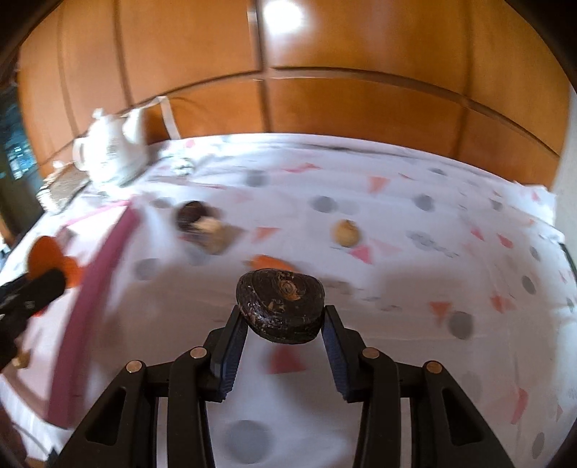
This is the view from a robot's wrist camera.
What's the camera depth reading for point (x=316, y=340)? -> 150 mm
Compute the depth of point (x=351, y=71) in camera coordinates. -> 280 mm
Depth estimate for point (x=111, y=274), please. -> 195 mm
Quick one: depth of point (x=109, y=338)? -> 143 mm
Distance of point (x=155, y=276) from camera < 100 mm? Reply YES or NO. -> NO
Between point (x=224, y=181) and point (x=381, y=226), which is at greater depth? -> Point (x=224, y=181)
